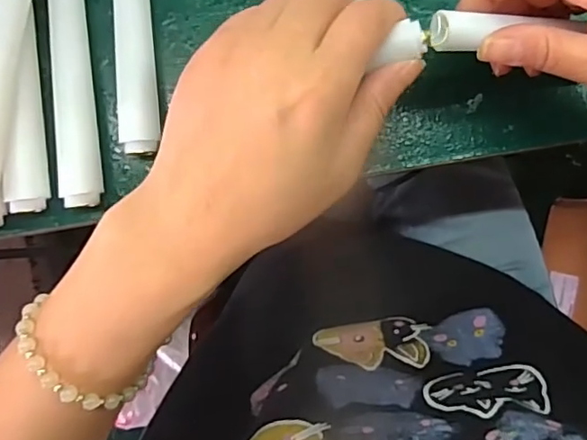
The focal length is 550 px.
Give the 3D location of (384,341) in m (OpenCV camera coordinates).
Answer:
(0.072, 0.089, 0.428)

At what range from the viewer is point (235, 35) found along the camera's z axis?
0.682 ft

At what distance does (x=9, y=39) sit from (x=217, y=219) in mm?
150

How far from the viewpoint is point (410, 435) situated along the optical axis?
1.017ft

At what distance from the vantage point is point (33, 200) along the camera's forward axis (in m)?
0.29

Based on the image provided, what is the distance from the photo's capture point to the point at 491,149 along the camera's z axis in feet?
0.95

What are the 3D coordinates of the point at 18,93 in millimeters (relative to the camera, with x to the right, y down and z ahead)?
(-131, -64, 282)

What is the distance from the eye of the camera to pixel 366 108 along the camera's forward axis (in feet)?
0.70

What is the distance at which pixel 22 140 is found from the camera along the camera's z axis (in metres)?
0.29

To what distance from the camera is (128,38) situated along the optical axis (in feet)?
0.94

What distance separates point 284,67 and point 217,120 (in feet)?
0.10

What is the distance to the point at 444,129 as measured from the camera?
11.48 inches

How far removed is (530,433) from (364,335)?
16.4 cm

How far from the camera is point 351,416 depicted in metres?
0.34

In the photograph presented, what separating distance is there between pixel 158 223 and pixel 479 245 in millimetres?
340

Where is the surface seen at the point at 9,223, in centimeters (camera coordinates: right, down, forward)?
(-13.8, -0.1, 30.1)

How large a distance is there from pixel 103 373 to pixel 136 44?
0.16 meters
